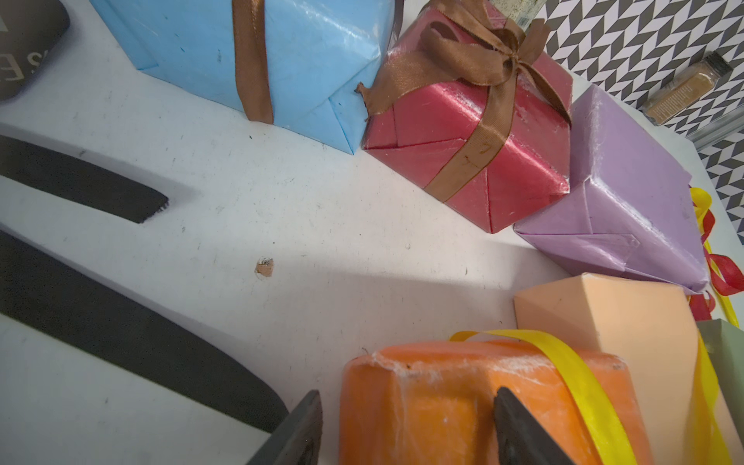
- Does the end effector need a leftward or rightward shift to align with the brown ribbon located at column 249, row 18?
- left
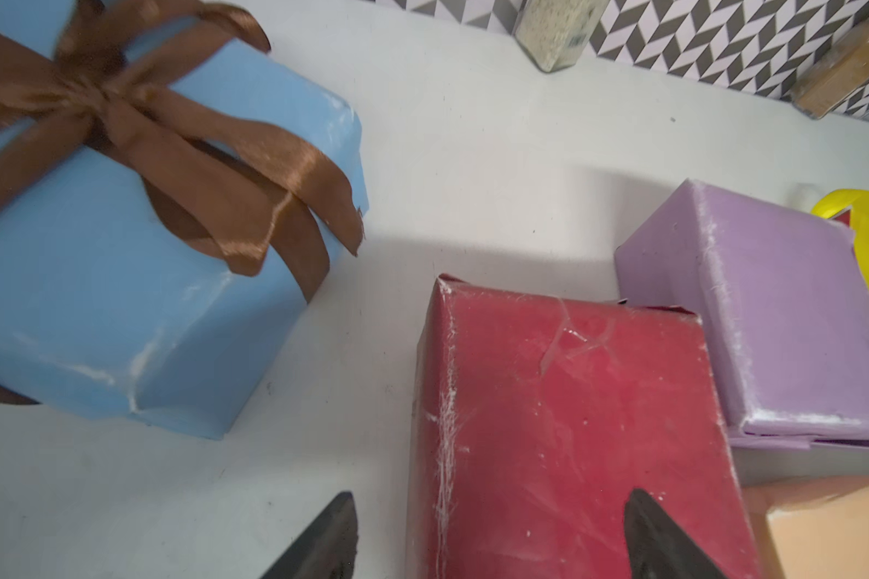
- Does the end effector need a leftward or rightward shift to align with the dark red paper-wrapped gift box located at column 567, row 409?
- right
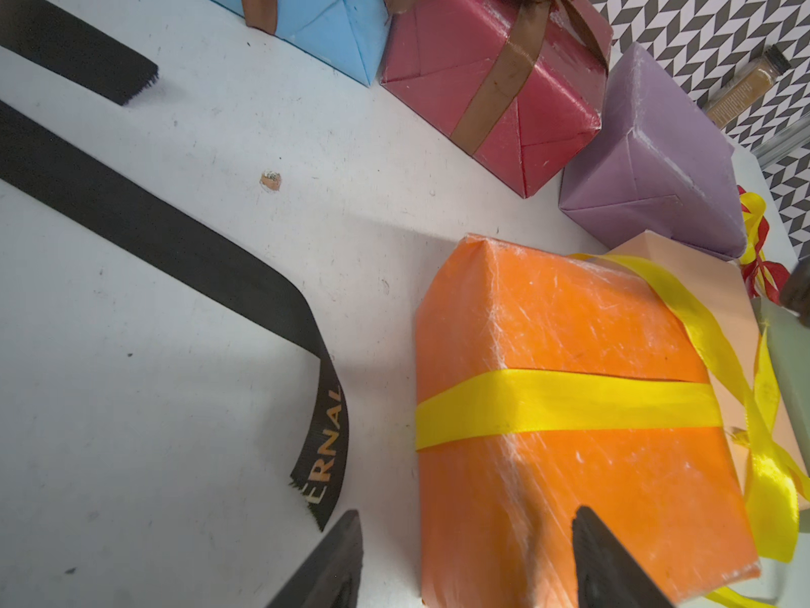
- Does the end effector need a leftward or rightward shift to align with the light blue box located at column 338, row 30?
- left
